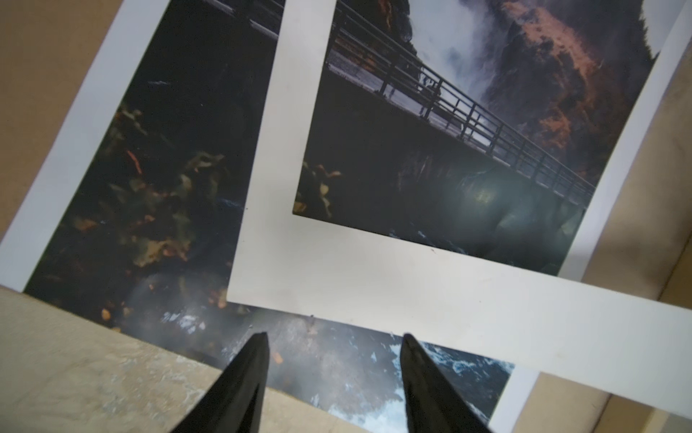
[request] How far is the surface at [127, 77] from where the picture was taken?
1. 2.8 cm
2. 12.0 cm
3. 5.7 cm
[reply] 2
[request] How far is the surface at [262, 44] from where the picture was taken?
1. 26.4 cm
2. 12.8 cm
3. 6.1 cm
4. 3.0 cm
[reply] 2
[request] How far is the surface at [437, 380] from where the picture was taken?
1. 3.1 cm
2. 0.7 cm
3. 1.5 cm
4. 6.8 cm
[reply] 4
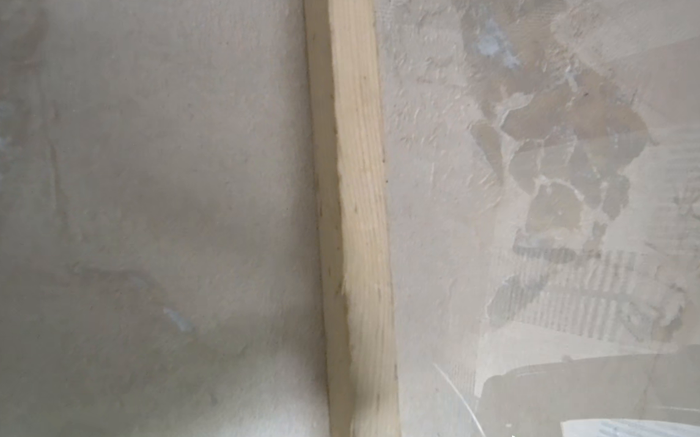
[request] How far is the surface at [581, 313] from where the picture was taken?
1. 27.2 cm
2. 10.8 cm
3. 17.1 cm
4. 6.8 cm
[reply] 3
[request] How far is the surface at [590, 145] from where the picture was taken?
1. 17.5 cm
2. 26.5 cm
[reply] 1
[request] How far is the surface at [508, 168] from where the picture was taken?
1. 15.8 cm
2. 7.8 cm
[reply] 1
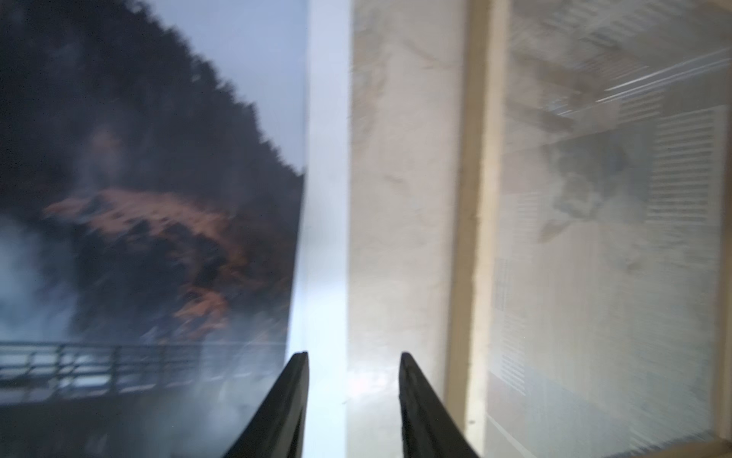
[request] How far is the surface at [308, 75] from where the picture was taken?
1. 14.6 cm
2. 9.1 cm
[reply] 1
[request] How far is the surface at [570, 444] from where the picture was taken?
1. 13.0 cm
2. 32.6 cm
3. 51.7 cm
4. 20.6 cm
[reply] 4
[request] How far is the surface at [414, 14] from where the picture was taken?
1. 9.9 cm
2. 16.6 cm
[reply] 2
